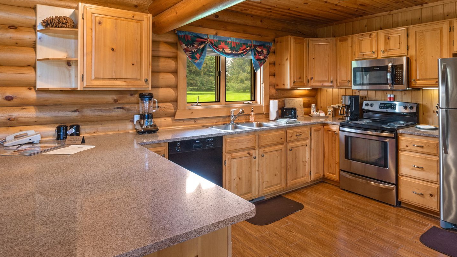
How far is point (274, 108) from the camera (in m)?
4.324
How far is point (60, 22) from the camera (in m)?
2.492
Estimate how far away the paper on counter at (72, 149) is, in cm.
219.1
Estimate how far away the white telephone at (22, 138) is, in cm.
240.2
